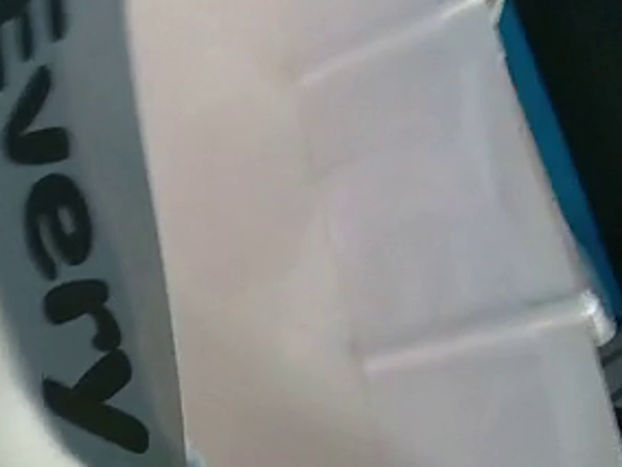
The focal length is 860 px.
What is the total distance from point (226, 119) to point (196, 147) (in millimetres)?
13

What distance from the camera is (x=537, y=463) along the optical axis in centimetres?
19.6

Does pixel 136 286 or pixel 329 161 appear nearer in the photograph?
pixel 136 286

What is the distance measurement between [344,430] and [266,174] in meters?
0.07

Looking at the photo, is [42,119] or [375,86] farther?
[375,86]

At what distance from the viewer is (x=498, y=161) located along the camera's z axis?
209 mm

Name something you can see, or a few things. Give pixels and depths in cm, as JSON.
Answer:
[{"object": "bag", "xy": [338, 93], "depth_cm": 23.7}]

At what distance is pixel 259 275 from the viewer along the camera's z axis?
0.825 feet

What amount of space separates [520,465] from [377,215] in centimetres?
7.1

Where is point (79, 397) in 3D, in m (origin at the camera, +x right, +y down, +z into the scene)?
(-0.027, 0.019, 0.096)

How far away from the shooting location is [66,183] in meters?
0.10

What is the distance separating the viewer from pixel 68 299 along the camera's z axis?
99 millimetres

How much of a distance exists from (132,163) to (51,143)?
0.045 ft

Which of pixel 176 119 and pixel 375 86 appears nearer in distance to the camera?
pixel 375 86

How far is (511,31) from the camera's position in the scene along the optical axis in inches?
32.68

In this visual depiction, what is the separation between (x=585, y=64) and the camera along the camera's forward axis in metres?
0.81

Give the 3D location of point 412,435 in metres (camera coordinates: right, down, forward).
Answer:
(0.025, 0.050, 0.219)

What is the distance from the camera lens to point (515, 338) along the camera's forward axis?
0.20 m
